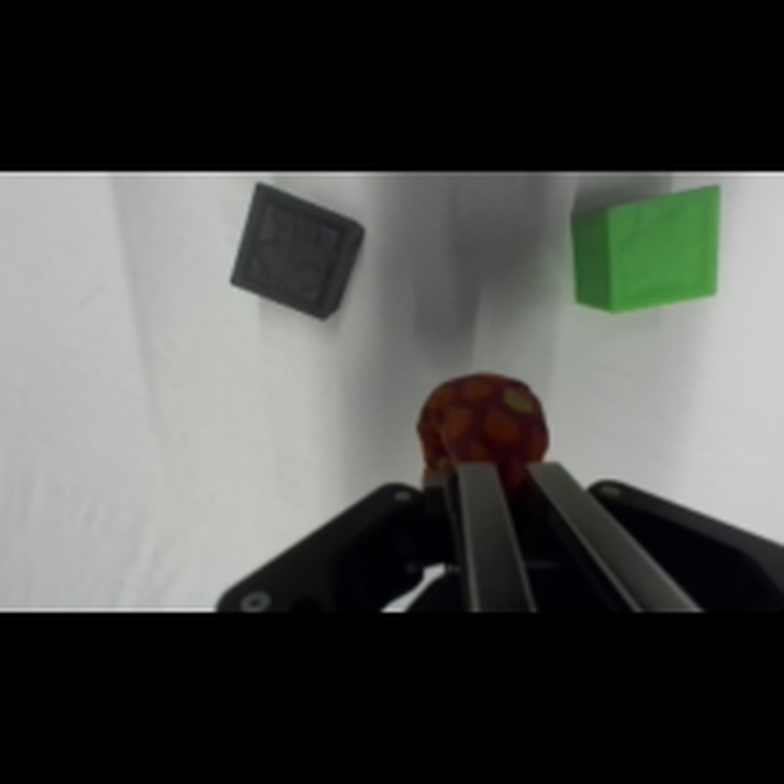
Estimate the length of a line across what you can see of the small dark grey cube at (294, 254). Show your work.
Physical size ~ 5.3 cm
Edges: (277, 299), (314, 205)
Size in pixels = sqrt((314 - 277)**2 + (299 - 205)**2) = 101 px
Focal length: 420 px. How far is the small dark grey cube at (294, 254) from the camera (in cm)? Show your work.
Distance from the camera = focal length * physical size / size in pixels = 420 * 5.3 / 101 = 22.0 cm
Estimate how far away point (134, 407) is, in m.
0.308
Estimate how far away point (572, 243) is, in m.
0.271
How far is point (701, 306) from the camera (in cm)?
28.1
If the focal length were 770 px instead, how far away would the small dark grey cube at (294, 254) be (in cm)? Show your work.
Distance from the camera = focal length * physical size / size in pixels = 770 * 5.3 / 101 = 40.4 cm
